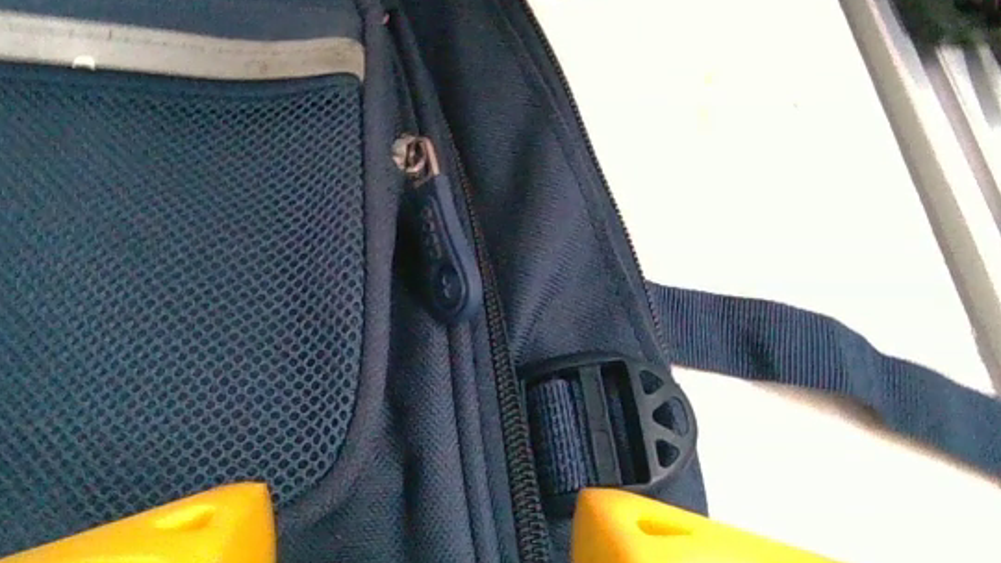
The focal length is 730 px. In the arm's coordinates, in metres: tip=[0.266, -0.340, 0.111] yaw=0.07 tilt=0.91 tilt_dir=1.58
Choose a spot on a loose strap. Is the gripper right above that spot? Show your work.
Loose strap: pixel (820, 367)
Spot straight below the gripper: (404, 552)
Gap right in the image ≈ 0.120 m
Gap up in the image ≈ 0.053 m
Image right, in the arm's axes = (cos(yaw), sin(yaw)) = (cos(0.07), sin(0.07)) = (0.998, 0.070)
Image up, in the arm's axes = (-sin(yaw), cos(yaw)) = (-0.070, 0.998)
Move = gap right × image right + gap up × image up = 0.120 × (0.998, 0.070) + 0.053 × (-0.070, 0.998) = (0.116, 0.061) m
Goal = tip + move = (0.266, -0.340) + (0.116, 0.061) = (0.382, -0.279) m
Distance to move = √(0.116² + 0.061²) = 0.131 m
Lined up (within 0.02 m)? 0.131 ≥ 0.02, so no
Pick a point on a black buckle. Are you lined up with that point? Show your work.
Black buckle: pixel (607, 430)
Spot straight below the gripper: (404, 552)
Gap right in the image ≈ 0.042 m
Gap up in the image ≈ 0.025 m
Image right, in the arm's axes = (cos(yaw), sin(yaw)) = (cos(0.07), sin(0.07)) = (0.998, 0.070)
Image up, in the arm's axes = (-sin(yaw), cos(yaw)) = (-0.070, 0.998)
Move = gap right × image right + gap up × image up = 0.042 × (0.998, 0.070) + 0.025 × (-0.070, 0.998) = (0.040, 0.028) m
Goal = tip + move = (0.266, -0.340) + (0.040, 0.028) = (0.306, -0.312) m
Distance to move = √(0.040² + 0.028²) = 0.049 m
Lined up (within 0.02 m)? 0.049 ≥ 0.02, so no
